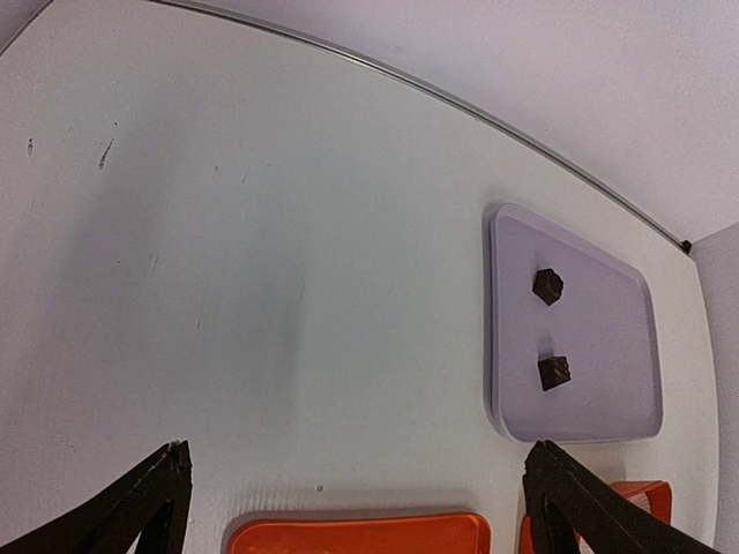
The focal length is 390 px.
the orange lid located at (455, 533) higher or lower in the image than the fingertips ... lower
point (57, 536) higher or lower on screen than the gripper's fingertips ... lower
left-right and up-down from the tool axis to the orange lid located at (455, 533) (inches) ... 2.7 to the right, 7.1 down
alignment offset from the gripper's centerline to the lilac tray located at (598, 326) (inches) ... 10.3 to the right, 5.0 down
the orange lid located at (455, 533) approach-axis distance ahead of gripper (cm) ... 6.8
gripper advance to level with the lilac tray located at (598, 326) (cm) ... 25.1
